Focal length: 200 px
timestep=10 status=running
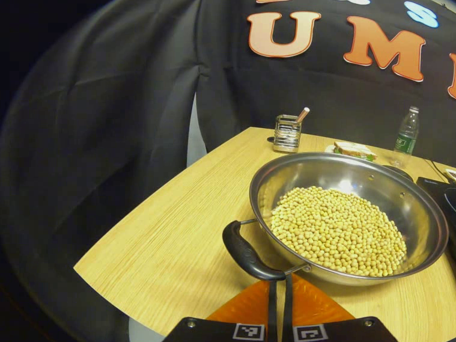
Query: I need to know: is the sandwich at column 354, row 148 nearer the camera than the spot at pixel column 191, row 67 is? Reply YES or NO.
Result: YES.
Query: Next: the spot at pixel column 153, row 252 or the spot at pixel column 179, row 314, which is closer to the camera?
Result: spot at pixel column 179, row 314
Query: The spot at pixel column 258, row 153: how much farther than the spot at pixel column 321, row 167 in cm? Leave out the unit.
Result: 22
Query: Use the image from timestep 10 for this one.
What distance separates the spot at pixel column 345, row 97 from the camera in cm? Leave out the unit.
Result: 63
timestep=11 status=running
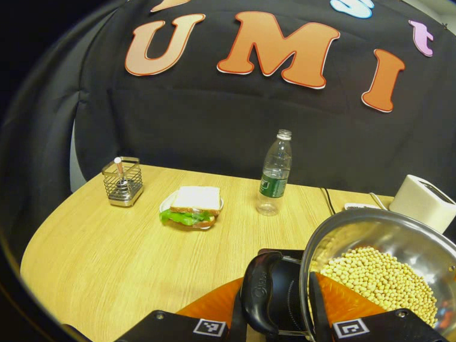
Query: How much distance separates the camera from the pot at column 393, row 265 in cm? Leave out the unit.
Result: 15
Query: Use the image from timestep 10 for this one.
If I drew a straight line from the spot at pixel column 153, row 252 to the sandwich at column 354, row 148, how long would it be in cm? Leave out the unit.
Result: 55
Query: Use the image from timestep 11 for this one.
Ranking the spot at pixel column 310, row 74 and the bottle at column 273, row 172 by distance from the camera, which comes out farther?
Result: spot at pixel column 310, row 74
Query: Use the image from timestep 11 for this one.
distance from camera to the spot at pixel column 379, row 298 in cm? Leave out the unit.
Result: 11
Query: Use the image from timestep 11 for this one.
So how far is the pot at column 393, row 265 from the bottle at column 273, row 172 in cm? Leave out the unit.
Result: 32
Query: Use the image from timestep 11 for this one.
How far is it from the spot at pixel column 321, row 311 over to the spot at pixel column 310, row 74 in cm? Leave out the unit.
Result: 67
